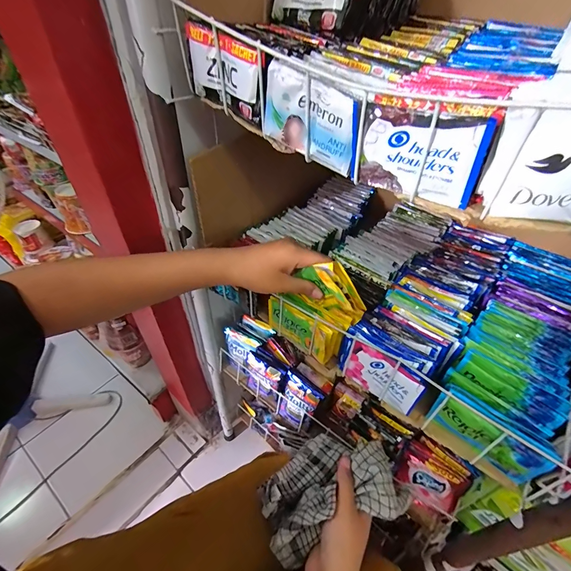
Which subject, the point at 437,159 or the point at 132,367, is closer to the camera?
the point at 437,159

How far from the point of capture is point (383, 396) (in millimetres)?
363

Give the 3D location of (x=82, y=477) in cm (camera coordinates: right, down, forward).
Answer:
(-55.0, 52.1, 84.4)

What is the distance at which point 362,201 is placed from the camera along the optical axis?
585 mm

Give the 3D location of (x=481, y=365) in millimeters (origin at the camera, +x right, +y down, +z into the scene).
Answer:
(210, 86, 334)

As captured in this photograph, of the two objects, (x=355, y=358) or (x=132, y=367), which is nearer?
(x=355, y=358)

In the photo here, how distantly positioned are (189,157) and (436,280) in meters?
0.362

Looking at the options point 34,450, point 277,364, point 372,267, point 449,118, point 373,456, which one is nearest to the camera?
point 449,118

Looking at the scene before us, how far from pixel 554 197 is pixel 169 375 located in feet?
2.986

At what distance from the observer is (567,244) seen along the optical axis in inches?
18.49

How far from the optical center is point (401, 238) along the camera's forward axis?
512 millimetres

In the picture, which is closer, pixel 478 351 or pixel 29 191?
pixel 478 351

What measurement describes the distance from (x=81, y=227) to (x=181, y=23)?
2.724ft

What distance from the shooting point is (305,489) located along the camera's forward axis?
38.3 centimetres

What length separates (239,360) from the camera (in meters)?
0.622

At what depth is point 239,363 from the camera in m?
0.621

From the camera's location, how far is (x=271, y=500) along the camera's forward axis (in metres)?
0.363

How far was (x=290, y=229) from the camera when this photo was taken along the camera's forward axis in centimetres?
51.2

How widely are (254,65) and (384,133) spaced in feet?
0.419

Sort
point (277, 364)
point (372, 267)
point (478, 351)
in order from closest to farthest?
point (478, 351) → point (372, 267) → point (277, 364)

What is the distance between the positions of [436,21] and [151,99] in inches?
14.40

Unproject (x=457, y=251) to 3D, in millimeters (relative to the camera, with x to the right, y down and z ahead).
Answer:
(271, -54, 489)

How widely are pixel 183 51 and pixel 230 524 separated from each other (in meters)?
0.578
